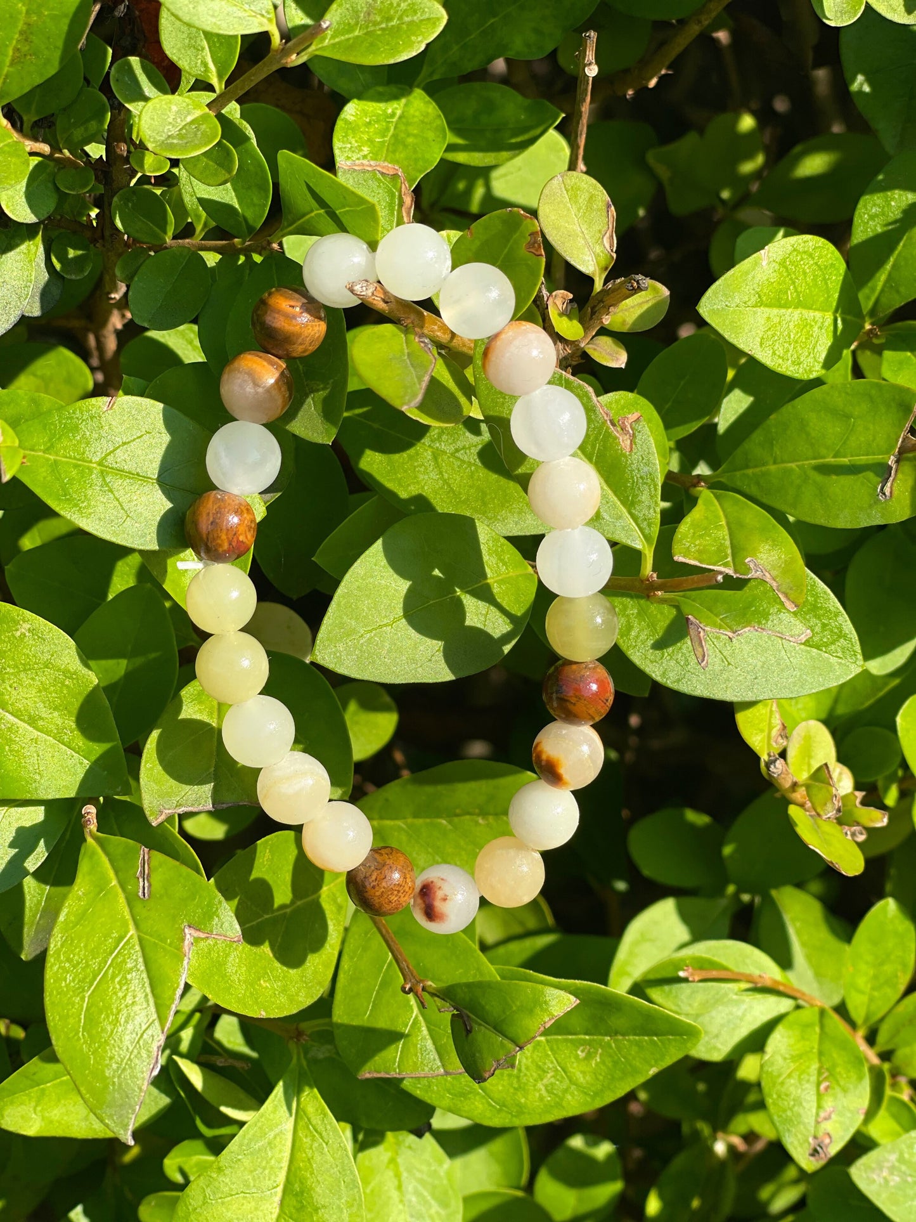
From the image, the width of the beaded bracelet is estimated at 2 inches.
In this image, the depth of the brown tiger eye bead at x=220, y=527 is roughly 7 inches.
